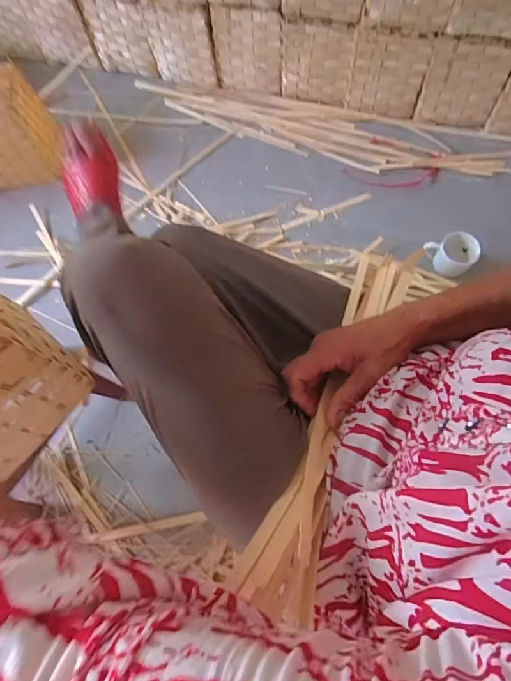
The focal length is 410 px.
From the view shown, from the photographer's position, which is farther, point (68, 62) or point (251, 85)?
point (68, 62)

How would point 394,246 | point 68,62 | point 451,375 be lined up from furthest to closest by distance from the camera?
point 68,62, point 394,246, point 451,375

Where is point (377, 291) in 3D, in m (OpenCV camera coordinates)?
(0.145, -0.058, 0.494)

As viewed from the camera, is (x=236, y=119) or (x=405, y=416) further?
(x=236, y=119)

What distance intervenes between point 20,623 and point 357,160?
3.660 ft

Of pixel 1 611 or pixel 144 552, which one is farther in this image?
pixel 144 552

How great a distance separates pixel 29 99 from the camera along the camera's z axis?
1056 mm

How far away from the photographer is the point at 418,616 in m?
0.196

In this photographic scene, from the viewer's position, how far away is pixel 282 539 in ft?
0.988

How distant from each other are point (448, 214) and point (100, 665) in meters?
1.057

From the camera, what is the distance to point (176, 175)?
109.0cm

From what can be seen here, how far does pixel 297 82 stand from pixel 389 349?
38.96 inches

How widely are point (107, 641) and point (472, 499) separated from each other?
0.583 ft

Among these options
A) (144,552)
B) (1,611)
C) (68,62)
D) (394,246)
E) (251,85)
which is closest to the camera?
(1,611)

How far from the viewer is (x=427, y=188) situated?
101.9 centimetres

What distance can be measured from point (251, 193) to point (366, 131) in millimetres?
344

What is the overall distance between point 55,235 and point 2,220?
0.150m

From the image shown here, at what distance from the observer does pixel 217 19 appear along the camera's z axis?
1009 mm

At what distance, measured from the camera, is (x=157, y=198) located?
1.081 meters

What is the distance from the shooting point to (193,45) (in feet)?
3.554

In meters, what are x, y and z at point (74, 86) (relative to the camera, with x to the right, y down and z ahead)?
(-0.518, -0.727, 1.188)

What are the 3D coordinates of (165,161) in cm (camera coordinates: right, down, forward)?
(-24.6, -48.9, 113.6)

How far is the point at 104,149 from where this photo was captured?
0.626 m
